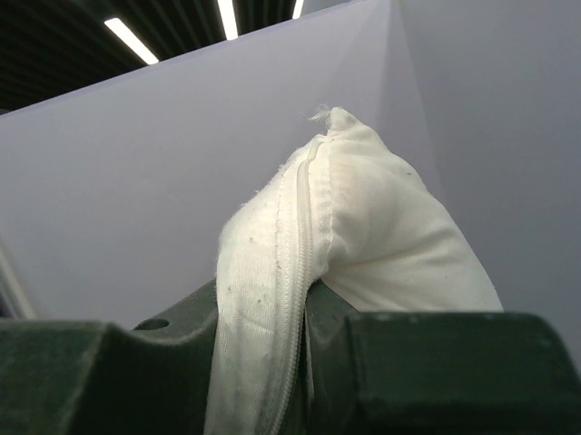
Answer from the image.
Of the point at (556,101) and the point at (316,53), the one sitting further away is the point at (316,53).
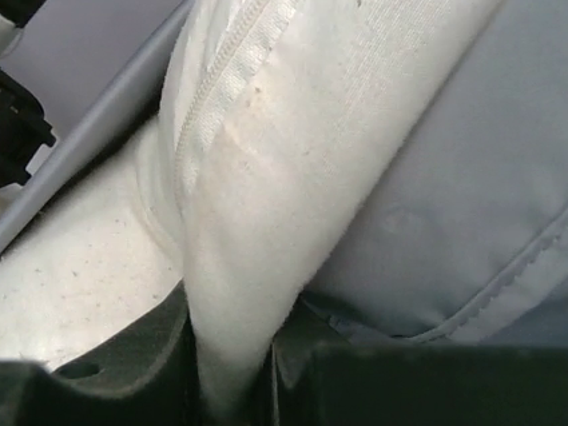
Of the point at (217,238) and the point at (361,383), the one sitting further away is the point at (217,238).
